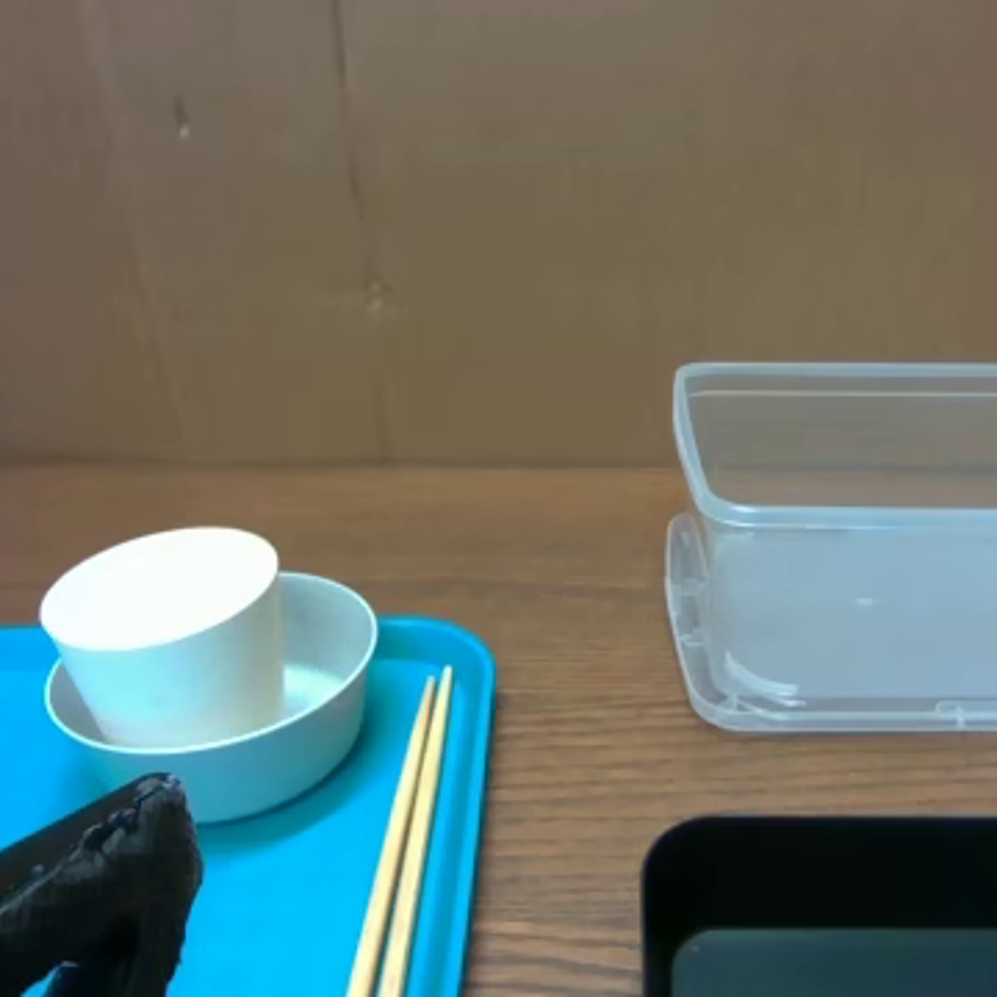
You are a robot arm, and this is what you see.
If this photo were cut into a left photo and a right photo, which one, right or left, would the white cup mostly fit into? left
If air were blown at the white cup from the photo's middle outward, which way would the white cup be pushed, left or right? left
